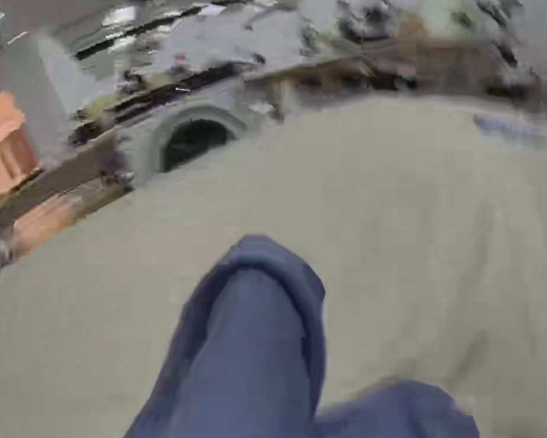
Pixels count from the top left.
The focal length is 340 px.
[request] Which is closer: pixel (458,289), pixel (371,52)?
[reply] pixel (458,289)
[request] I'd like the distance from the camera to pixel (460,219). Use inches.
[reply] 13.6
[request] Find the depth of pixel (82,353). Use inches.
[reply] 12.8
